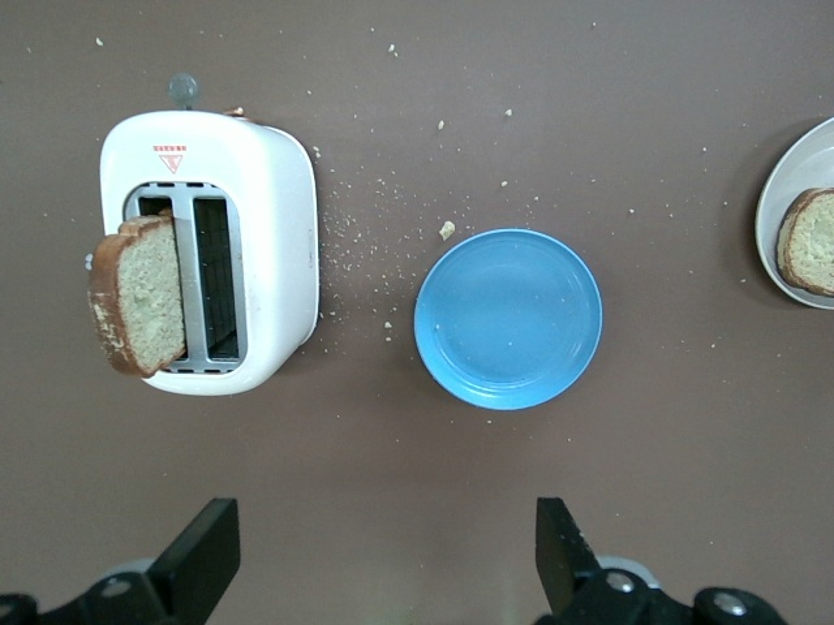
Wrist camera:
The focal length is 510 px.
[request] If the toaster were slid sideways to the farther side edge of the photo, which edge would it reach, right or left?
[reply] Right
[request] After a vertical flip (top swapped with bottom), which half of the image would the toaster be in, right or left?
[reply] Left
